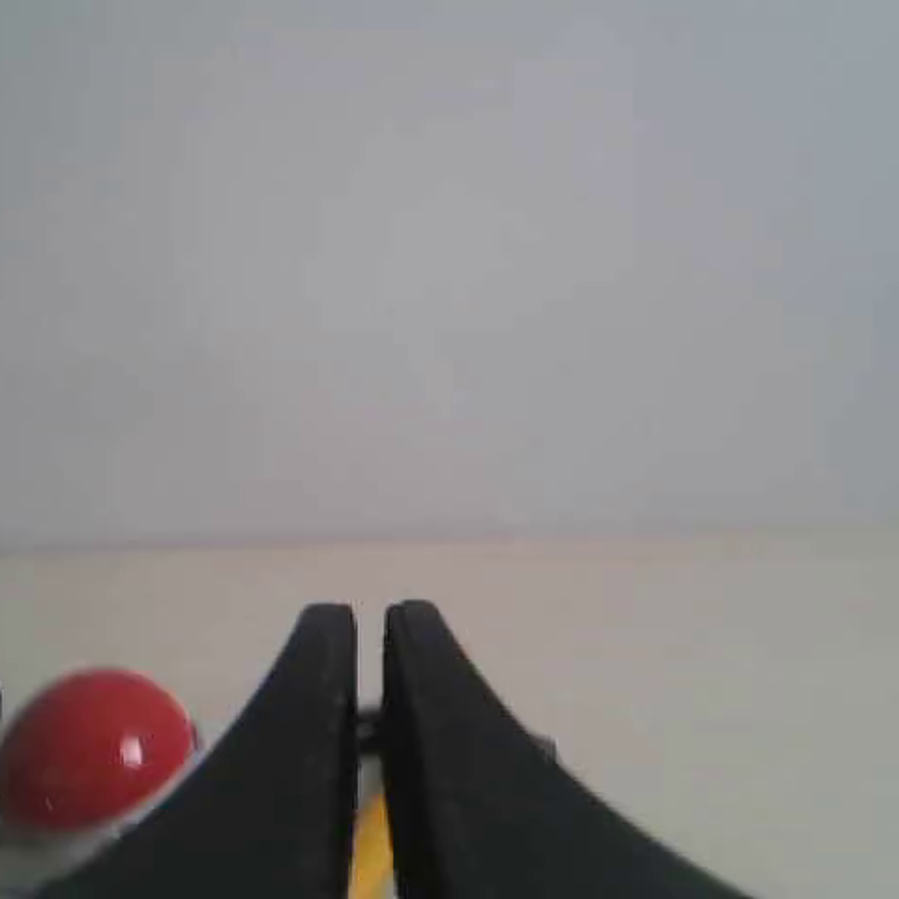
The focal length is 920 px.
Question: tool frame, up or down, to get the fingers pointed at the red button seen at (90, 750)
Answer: down

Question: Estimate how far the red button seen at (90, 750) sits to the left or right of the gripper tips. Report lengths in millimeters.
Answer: left 117 millimeters

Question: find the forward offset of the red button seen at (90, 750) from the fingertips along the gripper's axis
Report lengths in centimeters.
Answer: 23.0 centimeters

